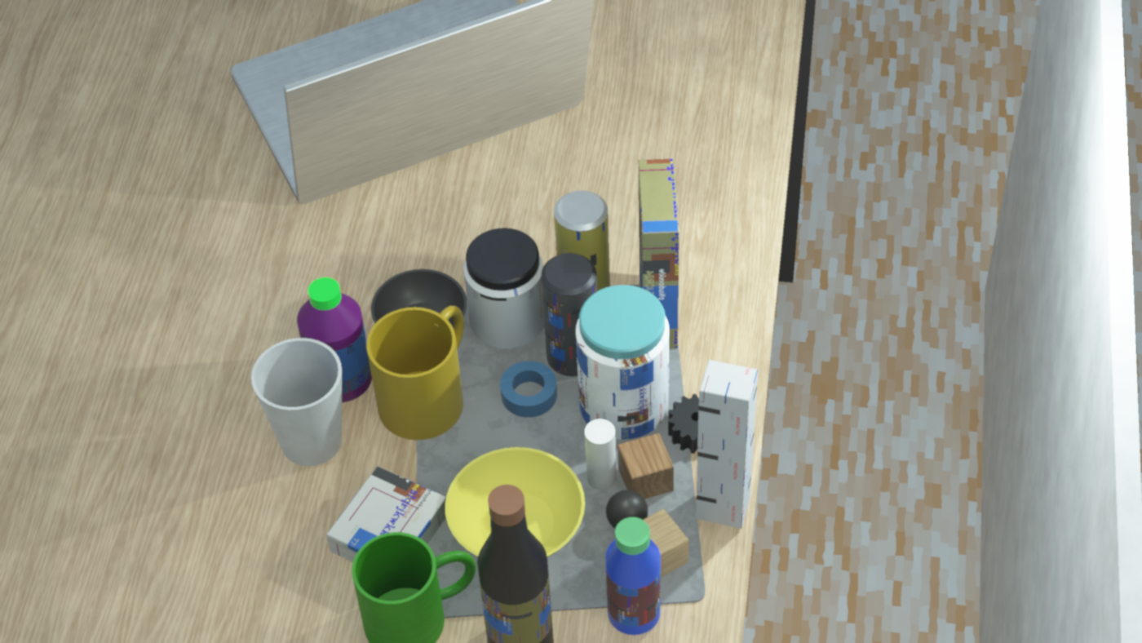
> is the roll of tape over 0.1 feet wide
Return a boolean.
True
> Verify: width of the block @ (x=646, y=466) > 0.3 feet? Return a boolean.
False
